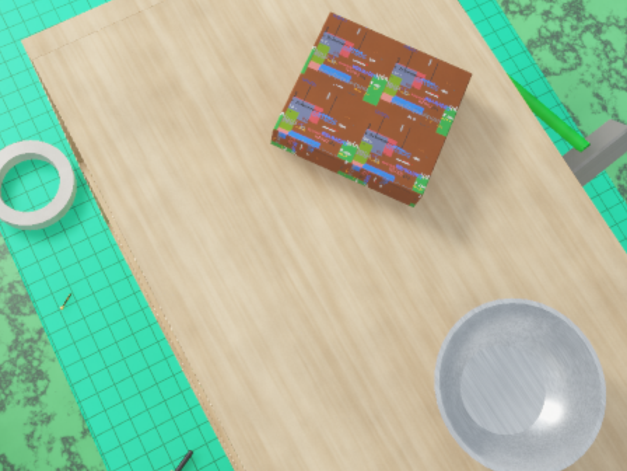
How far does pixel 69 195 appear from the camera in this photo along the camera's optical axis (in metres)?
1.037

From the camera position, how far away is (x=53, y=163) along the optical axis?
41.14 inches

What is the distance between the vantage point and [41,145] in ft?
3.441

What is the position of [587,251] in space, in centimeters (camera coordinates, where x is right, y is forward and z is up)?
(19.2, 61.4, -1.1)

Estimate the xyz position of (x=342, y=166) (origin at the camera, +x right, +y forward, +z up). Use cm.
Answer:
(2.0, 59.0, 4.8)

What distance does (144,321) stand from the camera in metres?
1.034

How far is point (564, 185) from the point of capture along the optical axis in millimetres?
625

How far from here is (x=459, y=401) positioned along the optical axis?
572 millimetres

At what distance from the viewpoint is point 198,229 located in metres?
0.588

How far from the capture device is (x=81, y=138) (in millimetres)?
595

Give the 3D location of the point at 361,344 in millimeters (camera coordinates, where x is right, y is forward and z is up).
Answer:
(32, 581, -72)

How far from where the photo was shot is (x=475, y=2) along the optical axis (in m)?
1.192
